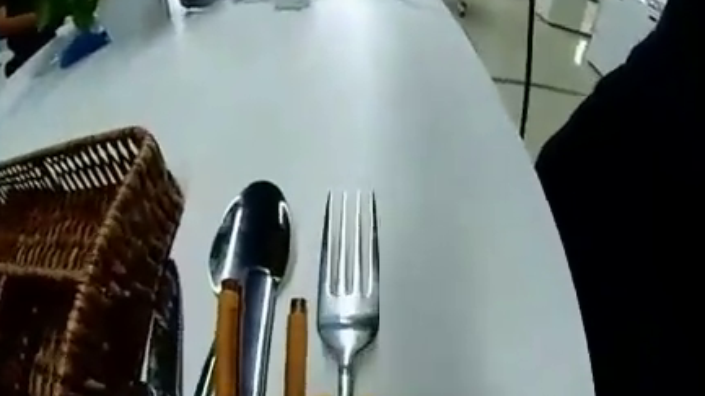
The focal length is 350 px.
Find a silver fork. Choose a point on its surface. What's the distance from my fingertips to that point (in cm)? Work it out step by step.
Where the fingertips would meet: pixel (339, 362), depth ≈ 12.4 cm
Silver fork: pixel (347, 302), depth ≈ 14.4 cm
Ahead = object depth − fingertip depth = 14.4 − 12.4 = 2.0 cm
Right of the fingertips ≈ 0.3 cm
Down from the fingertips ≈ -2.0 cm
Straight-line distance = √(ahead² + right² + down²) = √(2.0² + 0.3² + (-2.0)²) = 2.8 cm
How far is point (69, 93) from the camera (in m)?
0.35
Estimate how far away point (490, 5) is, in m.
2.48
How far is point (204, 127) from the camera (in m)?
0.26
